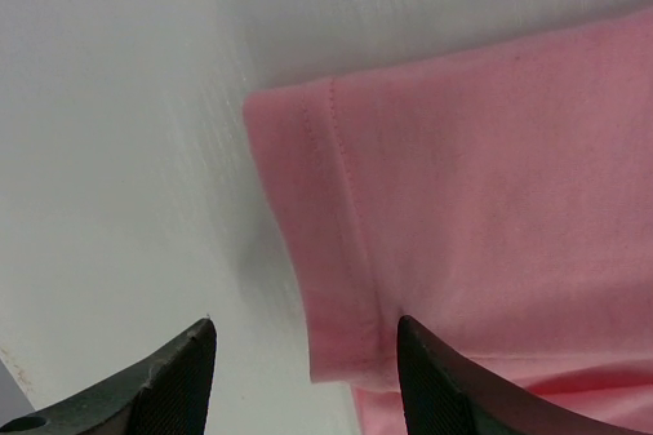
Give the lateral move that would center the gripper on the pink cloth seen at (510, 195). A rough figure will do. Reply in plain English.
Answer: Should be 5 cm right.
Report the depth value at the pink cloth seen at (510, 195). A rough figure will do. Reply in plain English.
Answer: Depth: 13 cm.
